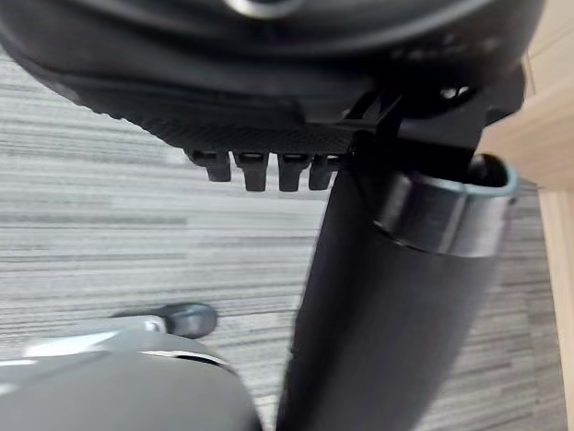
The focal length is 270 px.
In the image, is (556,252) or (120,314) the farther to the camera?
(556,252)

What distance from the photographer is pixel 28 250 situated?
505 mm

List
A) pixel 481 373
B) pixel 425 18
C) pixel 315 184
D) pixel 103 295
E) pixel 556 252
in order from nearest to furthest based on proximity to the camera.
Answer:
pixel 425 18
pixel 315 184
pixel 103 295
pixel 481 373
pixel 556 252

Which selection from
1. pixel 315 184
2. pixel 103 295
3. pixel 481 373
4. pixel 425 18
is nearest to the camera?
pixel 425 18

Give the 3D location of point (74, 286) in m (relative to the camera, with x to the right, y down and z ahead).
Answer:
(-0.388, 0.130, 0.511)

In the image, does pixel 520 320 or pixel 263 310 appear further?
pixel 520 320

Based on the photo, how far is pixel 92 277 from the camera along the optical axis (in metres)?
0.522

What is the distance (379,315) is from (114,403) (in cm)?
8.1

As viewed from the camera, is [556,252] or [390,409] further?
[556,252]

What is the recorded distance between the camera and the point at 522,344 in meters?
0.754

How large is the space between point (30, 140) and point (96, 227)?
203mm

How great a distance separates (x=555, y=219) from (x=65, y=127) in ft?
4.310

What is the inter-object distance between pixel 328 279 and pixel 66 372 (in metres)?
0.089

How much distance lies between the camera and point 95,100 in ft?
0.150

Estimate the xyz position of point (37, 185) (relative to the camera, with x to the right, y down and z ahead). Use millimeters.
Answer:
(-463, -56, 529)

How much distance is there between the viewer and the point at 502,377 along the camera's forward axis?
71.5 centimetres

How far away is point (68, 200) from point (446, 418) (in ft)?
3.194

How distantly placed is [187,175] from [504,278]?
908mm

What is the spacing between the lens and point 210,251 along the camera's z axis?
58.4 cm

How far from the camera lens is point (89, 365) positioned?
0.088 meters

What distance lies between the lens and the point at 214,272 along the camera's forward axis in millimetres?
578

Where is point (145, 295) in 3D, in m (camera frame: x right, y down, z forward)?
(-0.274, 0.155, 0.537)

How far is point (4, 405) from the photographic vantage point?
0.220 ft
